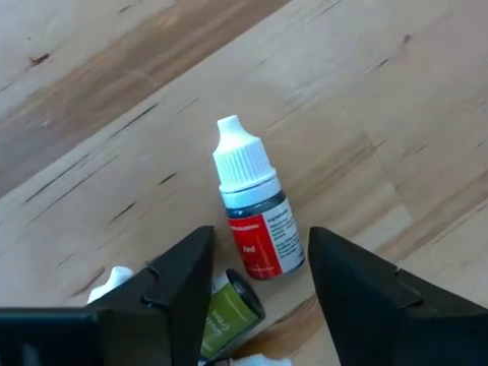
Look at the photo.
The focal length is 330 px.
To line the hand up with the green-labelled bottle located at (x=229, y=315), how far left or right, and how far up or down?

Left 1.2 cm, down 1.6 cm

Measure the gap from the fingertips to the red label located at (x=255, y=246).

~1.7 cm

